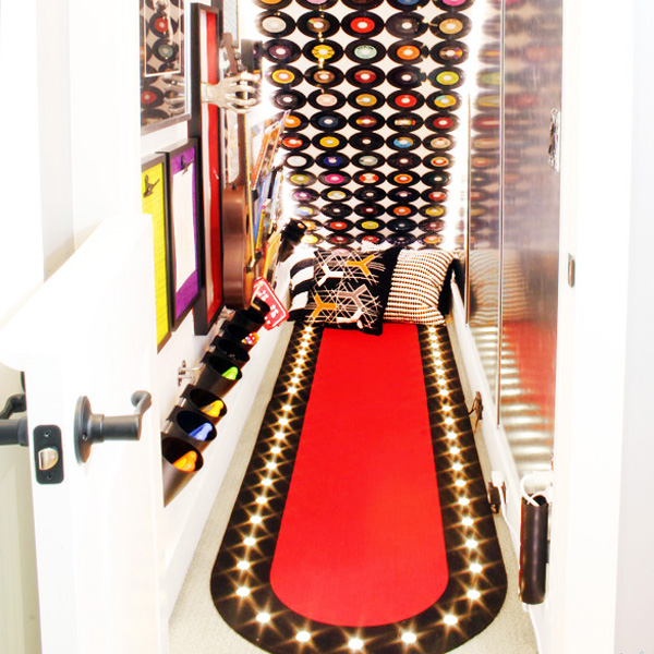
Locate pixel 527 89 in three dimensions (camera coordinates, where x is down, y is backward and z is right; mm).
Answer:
(-599, -2285, 505)

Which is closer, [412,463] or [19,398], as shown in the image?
[19,398]

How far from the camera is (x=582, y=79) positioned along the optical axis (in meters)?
1.44

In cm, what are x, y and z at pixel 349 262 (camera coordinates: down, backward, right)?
(-29, -402, 10)

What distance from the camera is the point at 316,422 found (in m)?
3.19

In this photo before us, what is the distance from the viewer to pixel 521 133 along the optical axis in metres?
2.39

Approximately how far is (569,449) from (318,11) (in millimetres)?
2719

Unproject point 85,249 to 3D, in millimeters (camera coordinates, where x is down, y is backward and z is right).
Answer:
(-102, -1179, -315)

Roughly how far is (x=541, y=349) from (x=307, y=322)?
6.54ft

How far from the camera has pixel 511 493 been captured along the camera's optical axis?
2.51 m

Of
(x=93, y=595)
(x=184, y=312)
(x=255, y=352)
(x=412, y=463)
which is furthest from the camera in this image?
(x=255, y=352)

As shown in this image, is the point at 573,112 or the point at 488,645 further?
the point at 488,645

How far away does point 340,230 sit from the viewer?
4.31 meters

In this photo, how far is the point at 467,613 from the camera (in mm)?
2176

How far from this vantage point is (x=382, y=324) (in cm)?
396

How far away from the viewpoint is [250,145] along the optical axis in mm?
3184

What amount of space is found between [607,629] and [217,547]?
1153mm

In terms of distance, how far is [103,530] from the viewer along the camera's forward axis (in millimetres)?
1053

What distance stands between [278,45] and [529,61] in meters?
1.83

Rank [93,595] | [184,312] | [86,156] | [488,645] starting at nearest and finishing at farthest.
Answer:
1. [93,595]
2. [86,156]
3. [488,645]
4. [184,312]

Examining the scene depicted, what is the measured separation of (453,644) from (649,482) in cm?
70

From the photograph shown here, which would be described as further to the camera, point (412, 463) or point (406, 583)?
point (412, 463)

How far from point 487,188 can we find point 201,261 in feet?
3.61
